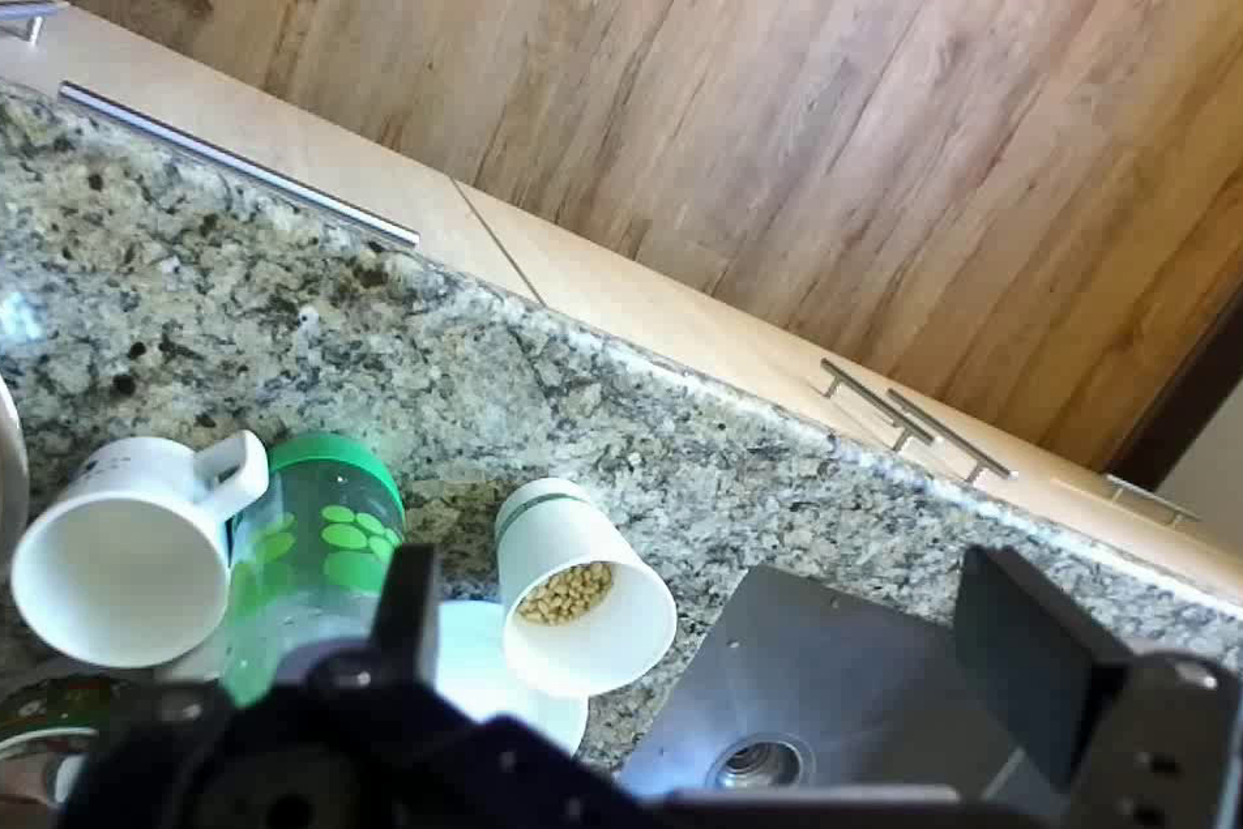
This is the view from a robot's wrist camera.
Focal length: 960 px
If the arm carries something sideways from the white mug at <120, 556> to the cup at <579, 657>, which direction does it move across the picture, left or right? right
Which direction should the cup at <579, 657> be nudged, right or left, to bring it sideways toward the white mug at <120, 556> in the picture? left
